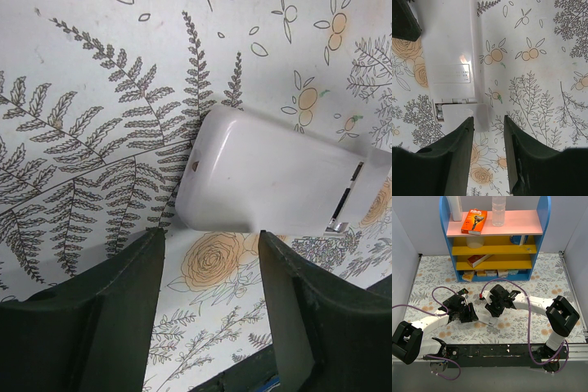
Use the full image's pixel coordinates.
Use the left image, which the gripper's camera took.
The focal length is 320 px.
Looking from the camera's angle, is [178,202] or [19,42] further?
[178,202]

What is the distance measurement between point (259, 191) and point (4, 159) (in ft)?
0.327

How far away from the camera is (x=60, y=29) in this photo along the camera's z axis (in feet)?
0.325

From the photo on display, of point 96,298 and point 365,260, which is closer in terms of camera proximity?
point 96,298

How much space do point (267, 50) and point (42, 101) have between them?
0.092 m

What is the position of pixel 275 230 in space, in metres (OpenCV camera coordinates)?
(0.042, 0.018, 0.166)

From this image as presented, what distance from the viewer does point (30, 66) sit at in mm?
100

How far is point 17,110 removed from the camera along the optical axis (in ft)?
0.339

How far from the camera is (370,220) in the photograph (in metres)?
0.248

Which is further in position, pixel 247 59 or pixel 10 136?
pixel 247 59

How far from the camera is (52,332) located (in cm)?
5.0

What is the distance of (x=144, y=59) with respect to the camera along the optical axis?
0.376ft

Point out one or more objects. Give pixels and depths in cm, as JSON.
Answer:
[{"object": "white remote control", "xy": [285, 183], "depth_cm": 15.2}]

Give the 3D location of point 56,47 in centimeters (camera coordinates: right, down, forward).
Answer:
(-4.3, -4.6, 10.1)

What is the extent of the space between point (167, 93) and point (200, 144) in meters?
0.023

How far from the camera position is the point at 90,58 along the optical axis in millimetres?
106

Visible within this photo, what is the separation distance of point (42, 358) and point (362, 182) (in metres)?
0.182

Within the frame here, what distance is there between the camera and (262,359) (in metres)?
0.266
